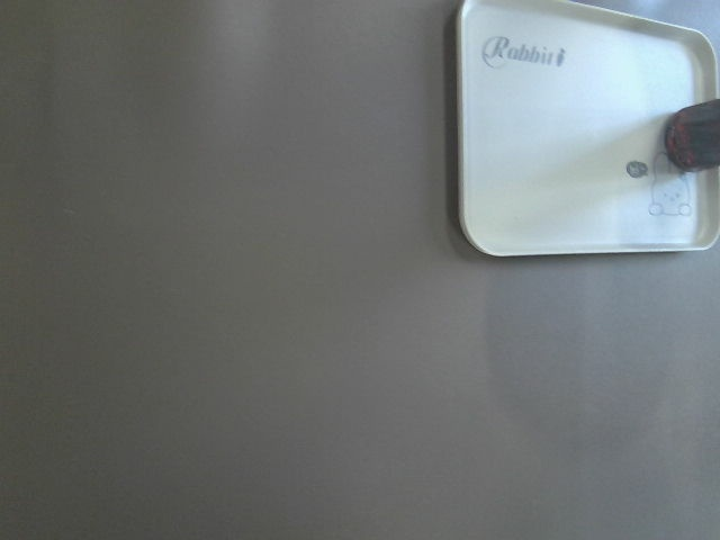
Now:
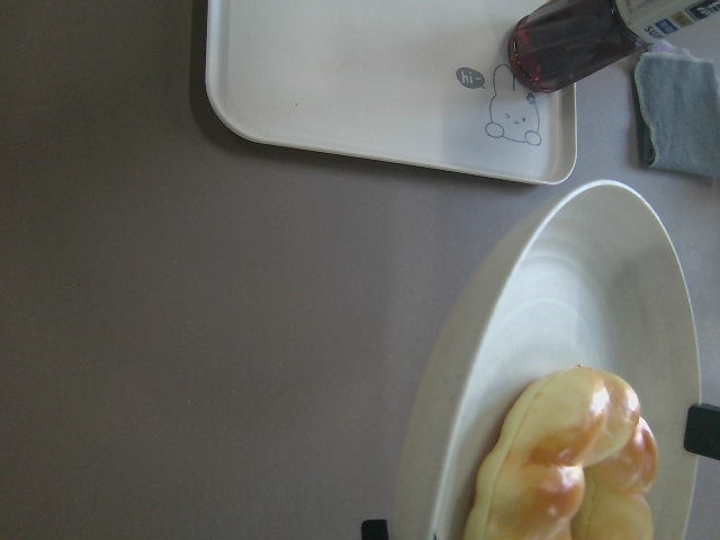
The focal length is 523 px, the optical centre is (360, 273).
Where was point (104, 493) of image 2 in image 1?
[491, 503]
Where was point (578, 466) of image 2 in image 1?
out of view
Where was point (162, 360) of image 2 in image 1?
[513, 417]
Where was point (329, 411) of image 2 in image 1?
[604, 439]
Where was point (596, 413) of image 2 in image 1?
out of view
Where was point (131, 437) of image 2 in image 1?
[501, 467]
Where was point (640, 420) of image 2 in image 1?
out of view
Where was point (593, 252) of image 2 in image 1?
out of view
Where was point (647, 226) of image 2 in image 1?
out of view
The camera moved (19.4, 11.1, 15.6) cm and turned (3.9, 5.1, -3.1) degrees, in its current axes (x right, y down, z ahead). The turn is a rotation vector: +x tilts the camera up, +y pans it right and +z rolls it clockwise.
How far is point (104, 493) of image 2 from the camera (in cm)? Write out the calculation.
Match in image 1: (491, 503)
Lens distortion: small
Corrected for the turn = (491, 503) rotated by (-3.9, -5.1, 3.1) degrees = (432, 548)
Shift in x = 432 − 104 = 328 px
Pixels from centre = 432 − 360 = 72 px
Depth = (focal length × move right − pixels from centre × move ahead) / shift = (523 × 19.4 − 72 × 15.6) / 328 = (10146.2 − 1123.2) / 328 = 9023 / 328 = 27.5 cm
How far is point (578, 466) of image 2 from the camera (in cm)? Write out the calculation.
Match in image 1: out of view, so can't triangulate
Estimated depth ≈ 17.7 cm
